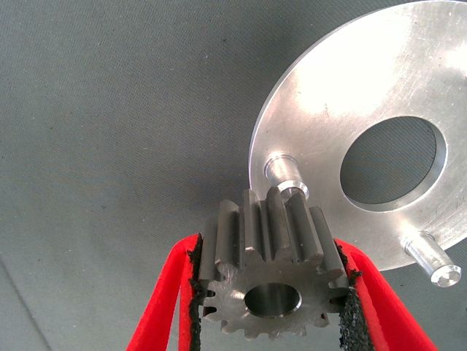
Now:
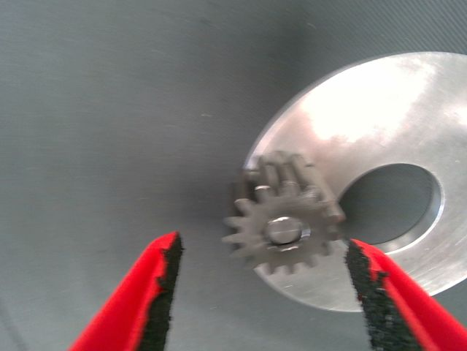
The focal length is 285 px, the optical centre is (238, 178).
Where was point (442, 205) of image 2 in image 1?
[447, 150]
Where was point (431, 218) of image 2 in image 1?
[436, 167]
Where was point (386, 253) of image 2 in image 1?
[397, 208]
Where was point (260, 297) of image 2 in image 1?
hidden
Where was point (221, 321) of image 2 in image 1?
hidden
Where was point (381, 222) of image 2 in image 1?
[388, 178]
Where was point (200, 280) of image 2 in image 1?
hidden
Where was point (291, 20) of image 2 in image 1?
out of view
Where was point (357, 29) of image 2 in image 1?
out of view
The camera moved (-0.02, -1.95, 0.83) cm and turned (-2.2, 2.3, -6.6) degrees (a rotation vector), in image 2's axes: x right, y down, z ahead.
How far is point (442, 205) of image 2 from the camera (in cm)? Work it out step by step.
Match in image 1: (447, 150)
Lens distortion: small
Without the rotation = (447, 150) rotated by (2.2, -2.3, 6.6) degrees = (433, 163)
Parallax in y = 163 - 205 = -42 px
Pixels from centre = 163 - 178 = -15 px
Depth = (focal length × move down - pixels from centre × move ahead) / parallax = (285 × (-1.95) - (-15) × 0.83) / (-42) = (-555.75 - (-12.45)) / (-42) = -543.3 / (-42) = 12.9 cm
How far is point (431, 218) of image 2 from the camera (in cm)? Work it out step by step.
Match in image 1: (436, 167)
Lens distortion: small
Without the rotation = (436, 167) rotated by (2.2, -2.3, 6.6) degrees = (420, 178)
Parallax in y = 178 - 218 = -40 px
Pixels from centre = 178 - 178 = 0 px
Depth = (focal length × move down - pixels from centre × move ahead) / parallax = (285 × (-1.95) - 0 × 0.83) / (-40) = (-555.75 - 0) / (-40) = -555.75 / (-40) = 13.9 cm
